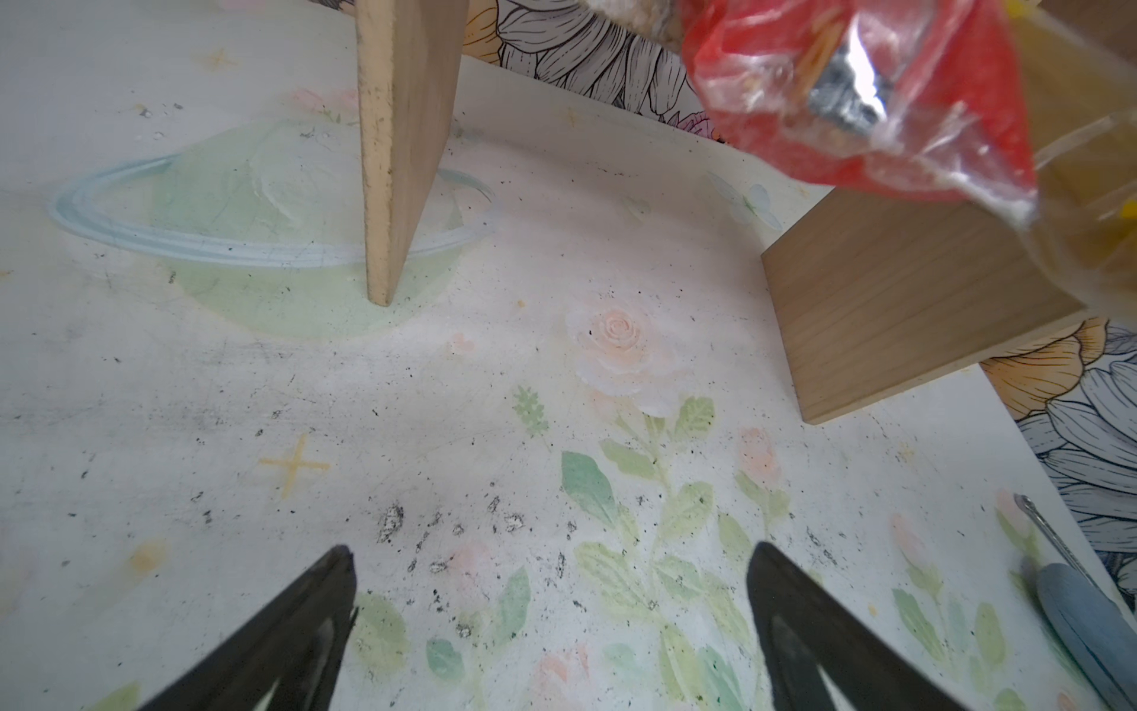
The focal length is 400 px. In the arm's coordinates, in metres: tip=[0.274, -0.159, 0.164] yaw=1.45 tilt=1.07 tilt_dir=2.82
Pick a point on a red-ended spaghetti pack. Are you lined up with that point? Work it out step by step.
Red-ended spaghetti pack: pixel (870, 95)
Spot straight below the gripper: (451, 598)
Error right in the image: about 0.039 m
Error up in the image: about 0.074 m
Image right, in the arm's axes = (cos(yaw), sin(yaw)) = (cos(1.45), sin(1.45)) = (0.121, 0.993)
Image up, in the arm's axes = (-sin(yaw), cos(yaw)) = (-0.993, 0.121)
Move = error right * image right + error up * image up = 0.039 * (0.121, 0.993) + 0.074 * (-0.993, 0.121) = (-0.069, 0.048) m
Goal = tip + move = (0.274, -0.159) + (-0.069, 0.048) = (0.205, -0.111) m
Distance to move = sqrt((-0.069)^2 + 0.048^2) = 0.084 m
Lined up (within 0.02 m)? 0.084 >= 0.02, so no
